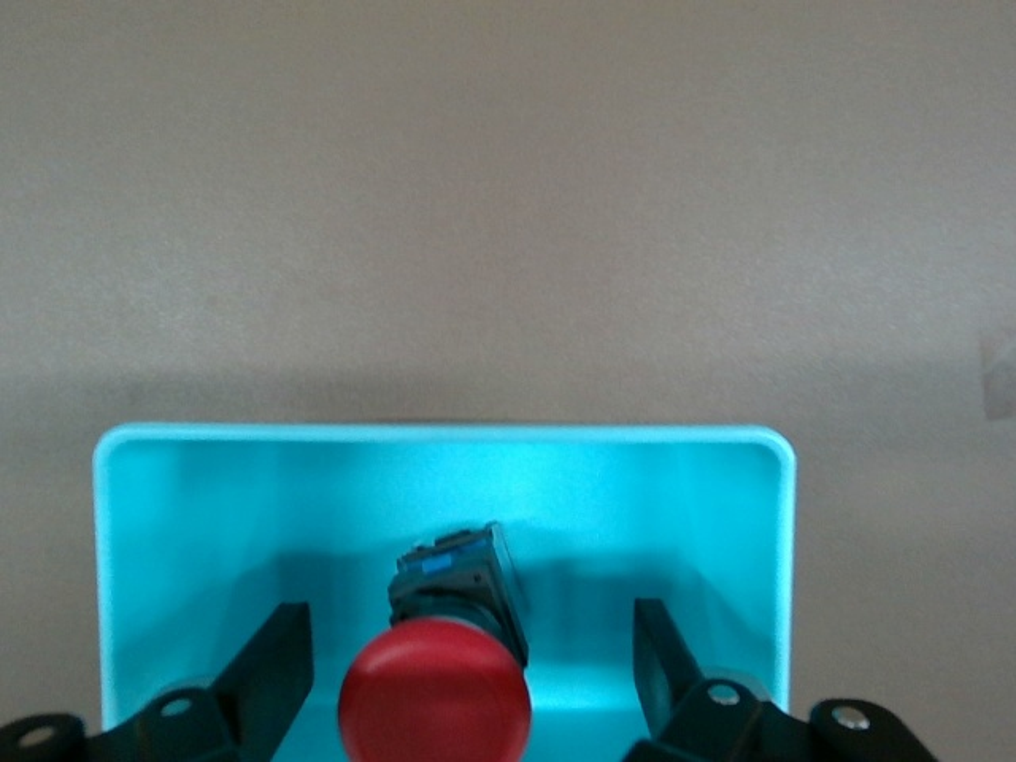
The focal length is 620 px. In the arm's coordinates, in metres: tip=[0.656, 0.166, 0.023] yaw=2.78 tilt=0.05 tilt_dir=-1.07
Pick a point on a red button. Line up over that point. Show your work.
Red button: pixel (434, 715)
Spot straight below the gripper: (474, 620)
Gap right in the image: about -0.004 m
Gap up in the image: about 0.000 m
Image right, in the arm's axes = (cos(yaw), sin(yaw)) = (cos(2.78), sin(2.78)) = (-0.935, 0.354)
Image up, in the arm's axes = (-sin(yaw), cos(yaw)) = (-0.354, -0.935)
Move = gap right * image right + gap up * image up = -0.004 * (-0.935, 0.354) + 0.000 * (-0.354, -0.935) = (0.004, -0.001) m
New position = tip + move = (0.656, 0.166) + (0.004, -0.001) = (0.660, 0.165) m
Distance to move = sqrt(0.004^2 + (-0.001)^2) = 0.004 m
Already lined up (within 0.02 m)? 0.004 < 0.02, so yes
